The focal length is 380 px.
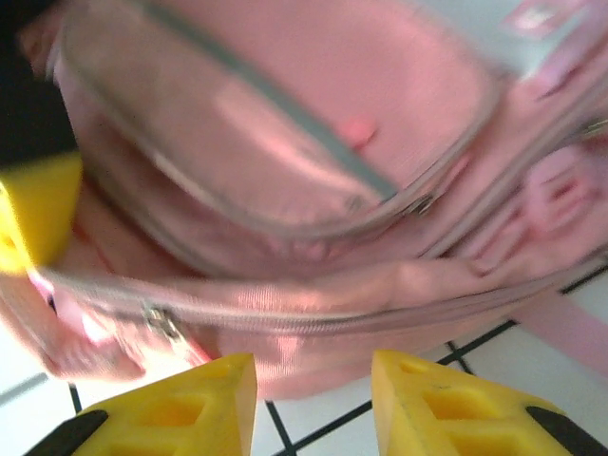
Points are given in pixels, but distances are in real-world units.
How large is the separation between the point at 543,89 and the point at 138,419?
20.1 centimetres

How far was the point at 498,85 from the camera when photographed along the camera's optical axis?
0.177m

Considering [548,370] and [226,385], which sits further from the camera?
[548,370]

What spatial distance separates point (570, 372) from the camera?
187 mm

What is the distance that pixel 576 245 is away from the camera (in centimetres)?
16.1

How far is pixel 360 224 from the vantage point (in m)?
0.157

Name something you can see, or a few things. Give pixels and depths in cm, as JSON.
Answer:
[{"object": "zip slider", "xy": [157, 321], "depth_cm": 13.3}]

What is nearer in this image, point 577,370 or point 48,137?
point 48,137

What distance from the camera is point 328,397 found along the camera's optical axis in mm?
198

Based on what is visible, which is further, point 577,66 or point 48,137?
point 577,66

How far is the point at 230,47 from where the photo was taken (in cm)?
19.1

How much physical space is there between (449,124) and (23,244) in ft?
0.569

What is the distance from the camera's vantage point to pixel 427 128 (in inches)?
6.69

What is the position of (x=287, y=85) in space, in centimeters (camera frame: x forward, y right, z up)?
(18.4, -0.8, 7.2)

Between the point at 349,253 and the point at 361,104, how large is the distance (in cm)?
7.1

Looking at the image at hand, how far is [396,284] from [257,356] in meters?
0.061

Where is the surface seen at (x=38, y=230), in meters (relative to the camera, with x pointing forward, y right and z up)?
(0.127, -0.091, 0.001)

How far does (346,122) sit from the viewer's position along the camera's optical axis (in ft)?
0.575
